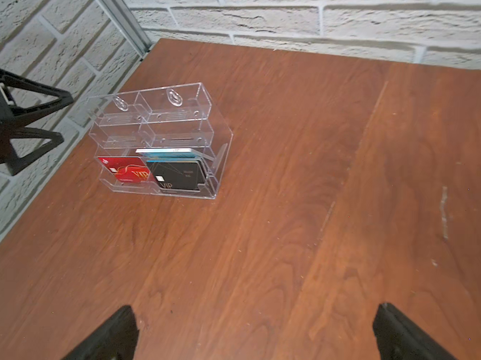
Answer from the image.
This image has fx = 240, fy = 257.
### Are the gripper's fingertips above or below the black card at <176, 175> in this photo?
below

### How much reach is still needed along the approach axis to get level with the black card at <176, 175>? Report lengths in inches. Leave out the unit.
9.2

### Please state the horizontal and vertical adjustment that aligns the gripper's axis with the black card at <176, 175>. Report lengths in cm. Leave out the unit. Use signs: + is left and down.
10.3, 5.4

